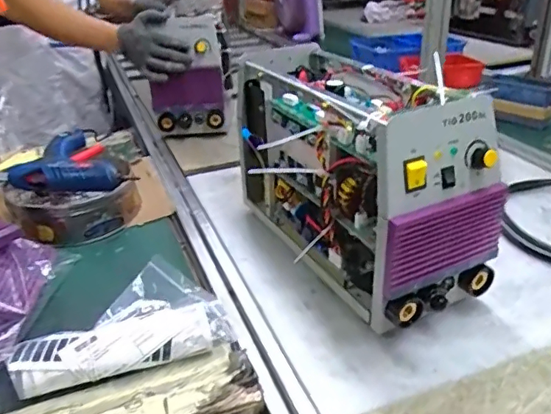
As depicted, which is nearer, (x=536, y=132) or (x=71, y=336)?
(x=71, y=336)

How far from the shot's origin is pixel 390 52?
60.15 inches

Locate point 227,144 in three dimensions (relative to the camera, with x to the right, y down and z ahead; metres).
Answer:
(-0.102, -0.133, 1.087)

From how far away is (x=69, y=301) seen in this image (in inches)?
23.91

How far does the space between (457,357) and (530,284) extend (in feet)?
0.590

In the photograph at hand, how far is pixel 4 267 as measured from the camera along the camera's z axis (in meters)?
0.603

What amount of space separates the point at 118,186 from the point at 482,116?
0.485 metres

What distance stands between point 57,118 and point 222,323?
90.0 cm

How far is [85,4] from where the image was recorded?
1312 millimetres

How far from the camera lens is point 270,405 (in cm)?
49.5

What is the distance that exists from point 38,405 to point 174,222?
1.129 ft

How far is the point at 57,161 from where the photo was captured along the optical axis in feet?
2.397

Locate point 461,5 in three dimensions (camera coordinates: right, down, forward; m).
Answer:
(0.755, -0.818, 2.095)

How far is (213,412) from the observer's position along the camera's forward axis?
0.478 meters

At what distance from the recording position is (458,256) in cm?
54.0

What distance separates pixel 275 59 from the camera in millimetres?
759

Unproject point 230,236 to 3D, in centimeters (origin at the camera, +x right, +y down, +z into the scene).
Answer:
(-6.7, 4.4, 76.0)

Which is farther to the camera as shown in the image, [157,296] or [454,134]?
[157,296]

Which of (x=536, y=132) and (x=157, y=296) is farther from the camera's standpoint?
(x=536, y=132)

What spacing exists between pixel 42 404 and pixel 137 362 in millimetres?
92

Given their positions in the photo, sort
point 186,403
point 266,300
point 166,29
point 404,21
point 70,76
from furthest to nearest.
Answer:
1. point 404,21
2. point 70,76
3. point 166,29
4. point 266,300
5. point 186,403

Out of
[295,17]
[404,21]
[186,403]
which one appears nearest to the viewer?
[186,403]

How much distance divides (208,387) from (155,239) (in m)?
0.292
